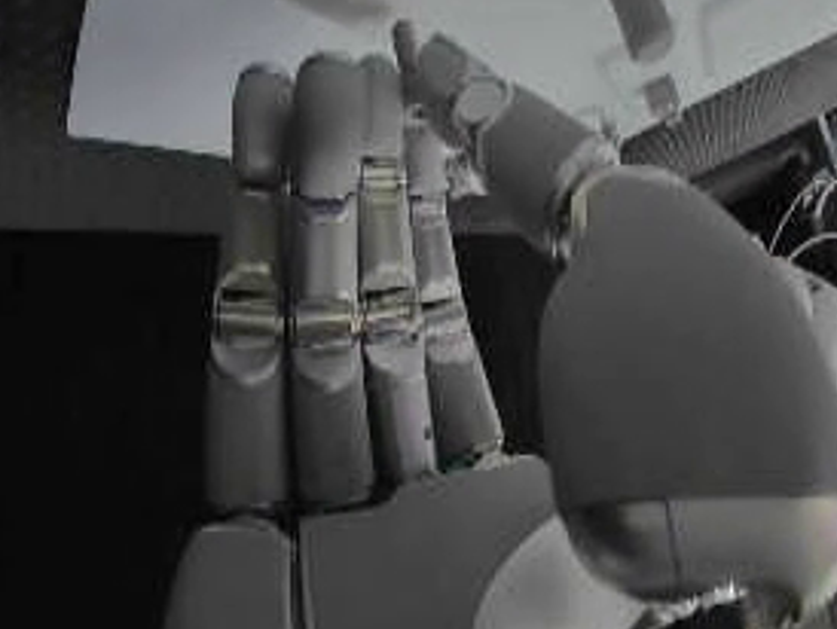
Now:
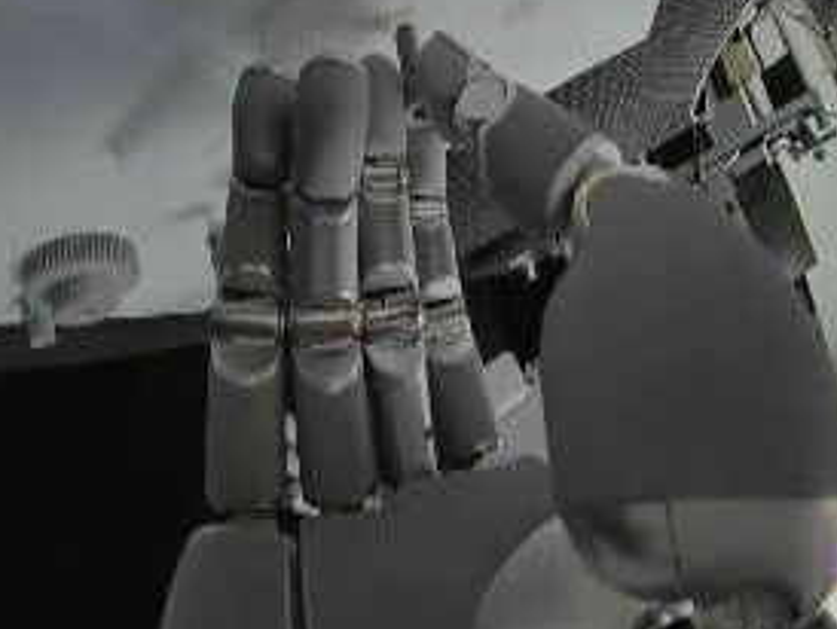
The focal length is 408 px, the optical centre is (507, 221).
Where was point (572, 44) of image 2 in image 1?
[822, 23]
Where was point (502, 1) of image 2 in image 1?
[804, 2]
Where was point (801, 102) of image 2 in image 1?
out of view
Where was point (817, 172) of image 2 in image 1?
out of view
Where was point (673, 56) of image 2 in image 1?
out of view
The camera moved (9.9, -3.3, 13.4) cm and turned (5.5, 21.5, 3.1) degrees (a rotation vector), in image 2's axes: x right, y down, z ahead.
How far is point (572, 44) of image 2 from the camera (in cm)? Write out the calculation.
In image 1: (822, 23)
Lens distortion: too large to triangulate
Depth by eye ≈ 21.0 cm
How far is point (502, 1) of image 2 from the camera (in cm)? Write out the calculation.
In image 1: (804, 2)
Lens distortion: too large to triangulate
Depth by eye ≈ 14.8 cm
